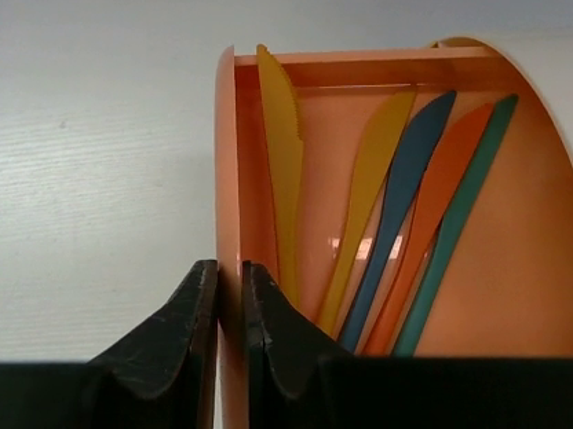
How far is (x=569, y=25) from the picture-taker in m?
0.429

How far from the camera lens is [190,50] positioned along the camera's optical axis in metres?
0.397

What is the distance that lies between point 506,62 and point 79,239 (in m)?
0.295

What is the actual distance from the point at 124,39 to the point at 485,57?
0.917ft

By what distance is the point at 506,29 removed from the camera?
1.389 ft

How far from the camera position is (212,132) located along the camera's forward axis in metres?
0.394

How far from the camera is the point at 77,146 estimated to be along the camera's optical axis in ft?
1.255

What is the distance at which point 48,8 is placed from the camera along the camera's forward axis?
0.389 meters

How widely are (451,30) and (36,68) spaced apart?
0.313 m

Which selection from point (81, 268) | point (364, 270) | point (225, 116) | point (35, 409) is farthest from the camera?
point (81, 268)

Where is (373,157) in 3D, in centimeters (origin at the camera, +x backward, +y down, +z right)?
(-22.1, -2.3, 3.4)

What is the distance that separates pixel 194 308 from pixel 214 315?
2.0 centimetres

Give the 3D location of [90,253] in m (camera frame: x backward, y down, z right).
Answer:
(-0.377, 0.028, -0.140)

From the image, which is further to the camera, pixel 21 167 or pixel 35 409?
pixel 21 167

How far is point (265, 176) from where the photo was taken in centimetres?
20.5

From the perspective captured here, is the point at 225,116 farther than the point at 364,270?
No

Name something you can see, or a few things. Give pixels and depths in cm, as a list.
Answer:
- orange drawer (565, 270): 21.9 cm

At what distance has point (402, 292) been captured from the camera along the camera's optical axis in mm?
215
